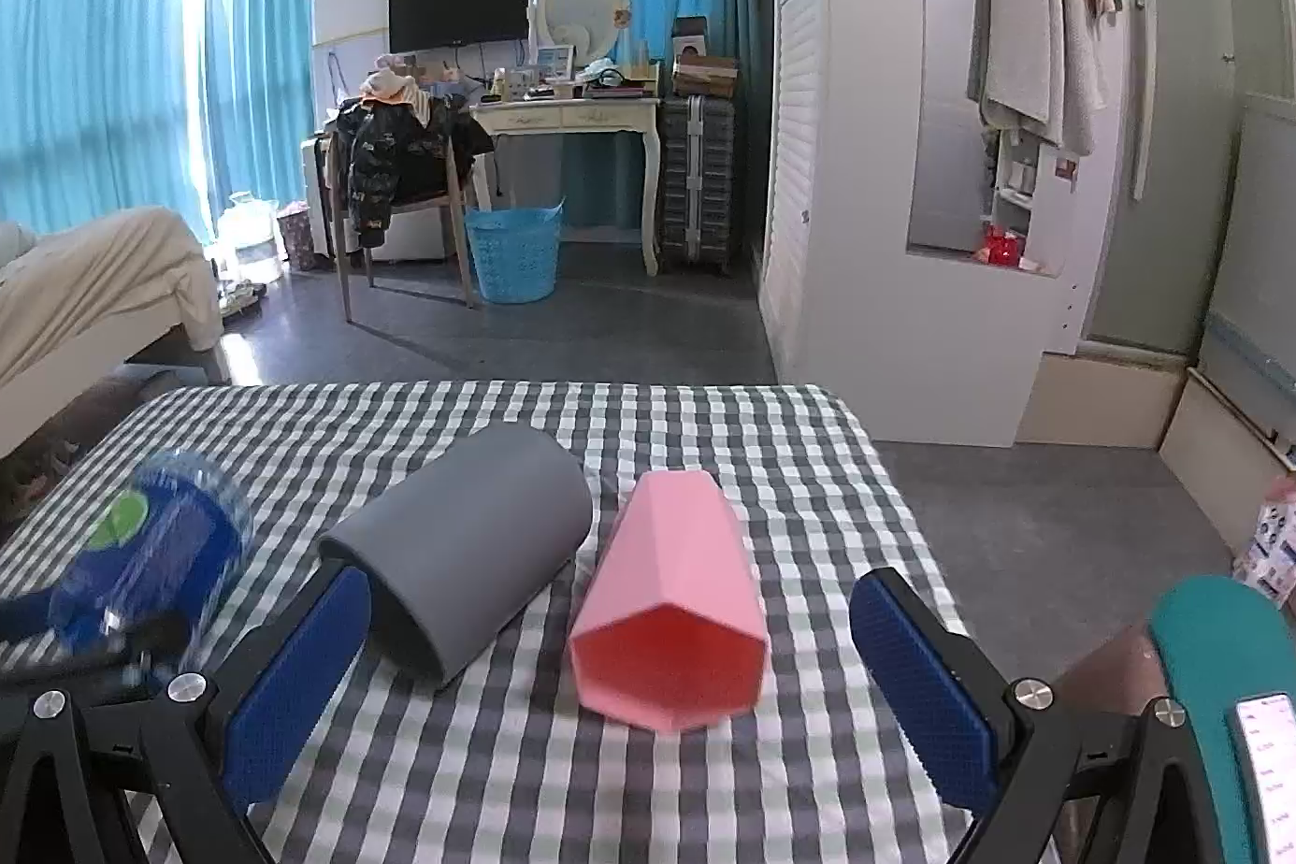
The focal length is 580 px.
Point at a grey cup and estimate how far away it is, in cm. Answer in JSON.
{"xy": [466, 554], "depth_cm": 19.2}
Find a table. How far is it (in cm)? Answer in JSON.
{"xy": [574, 828], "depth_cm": 15.3}
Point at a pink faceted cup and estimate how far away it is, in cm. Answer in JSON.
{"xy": [677, 602], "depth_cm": 16.2}
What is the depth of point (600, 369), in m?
1.61
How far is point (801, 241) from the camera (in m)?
1.16
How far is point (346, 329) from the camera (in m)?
1.90
